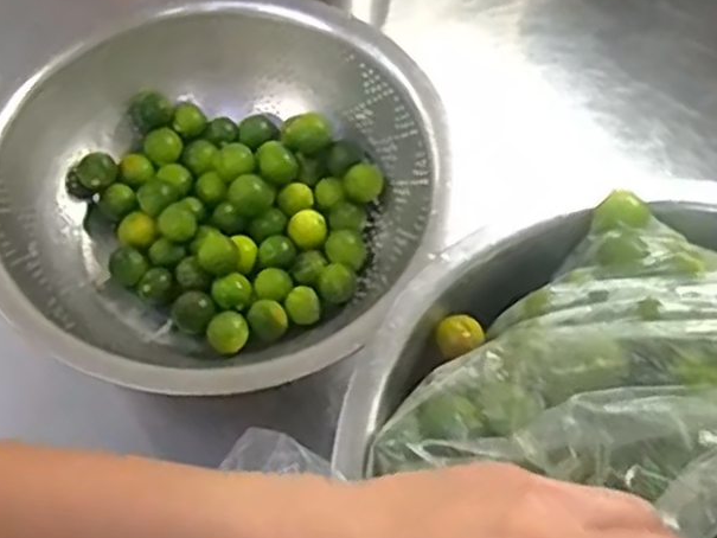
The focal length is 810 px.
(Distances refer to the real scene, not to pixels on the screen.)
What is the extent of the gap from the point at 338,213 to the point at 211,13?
16.3cm

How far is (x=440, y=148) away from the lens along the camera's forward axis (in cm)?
50.6

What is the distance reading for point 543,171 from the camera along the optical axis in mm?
596

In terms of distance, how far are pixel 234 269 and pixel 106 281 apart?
0.311 feet

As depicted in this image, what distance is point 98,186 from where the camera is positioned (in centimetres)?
53.5

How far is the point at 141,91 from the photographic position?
56.1cm

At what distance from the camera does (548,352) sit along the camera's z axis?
375 mm

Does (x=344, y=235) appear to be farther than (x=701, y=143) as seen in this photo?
No

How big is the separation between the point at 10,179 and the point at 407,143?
0.834 feet

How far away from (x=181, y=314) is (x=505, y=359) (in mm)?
214

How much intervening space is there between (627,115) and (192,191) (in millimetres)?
330

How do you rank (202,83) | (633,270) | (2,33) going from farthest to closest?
(2,33) → (202,83) → (633,270)

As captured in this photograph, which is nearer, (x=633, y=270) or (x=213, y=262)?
(x=633, y=270)

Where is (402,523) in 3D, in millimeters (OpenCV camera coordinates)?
(13, 81, 267)

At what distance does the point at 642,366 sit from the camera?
0.361 metres

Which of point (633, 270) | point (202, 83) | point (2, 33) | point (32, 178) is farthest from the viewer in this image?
point (2, 33)

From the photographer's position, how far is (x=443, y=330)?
0.437m

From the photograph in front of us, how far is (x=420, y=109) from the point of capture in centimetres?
50.7

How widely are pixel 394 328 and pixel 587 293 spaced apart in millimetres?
96

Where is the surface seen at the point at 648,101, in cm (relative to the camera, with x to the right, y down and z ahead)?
(21.8, -12.9, 64.7)

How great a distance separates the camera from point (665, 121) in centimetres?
63.8

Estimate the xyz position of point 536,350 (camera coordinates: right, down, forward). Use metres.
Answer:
(0.077, 0.036, 0.377)

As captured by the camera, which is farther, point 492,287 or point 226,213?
point 226,213
